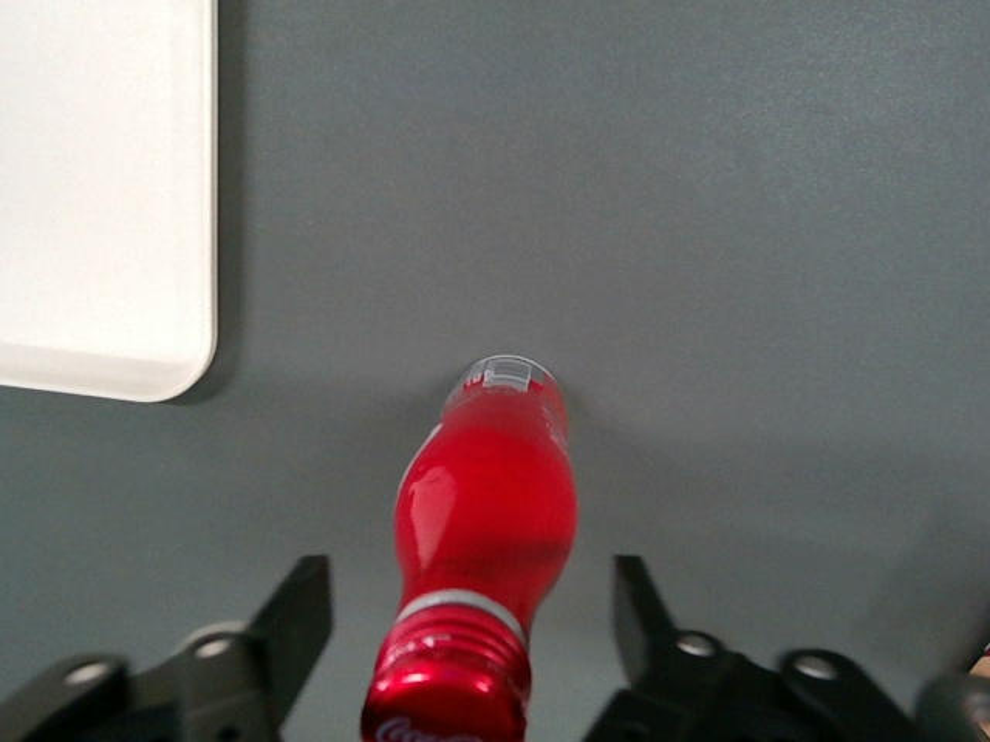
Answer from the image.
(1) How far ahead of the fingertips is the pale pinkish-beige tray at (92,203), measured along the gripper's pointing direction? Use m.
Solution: 0.121
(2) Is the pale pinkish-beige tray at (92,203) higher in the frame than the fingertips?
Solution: Yes
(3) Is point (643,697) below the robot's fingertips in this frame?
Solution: Yes
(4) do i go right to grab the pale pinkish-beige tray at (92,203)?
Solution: No
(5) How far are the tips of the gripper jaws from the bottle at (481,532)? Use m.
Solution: 0.018
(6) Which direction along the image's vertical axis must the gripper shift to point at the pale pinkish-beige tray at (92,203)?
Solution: up
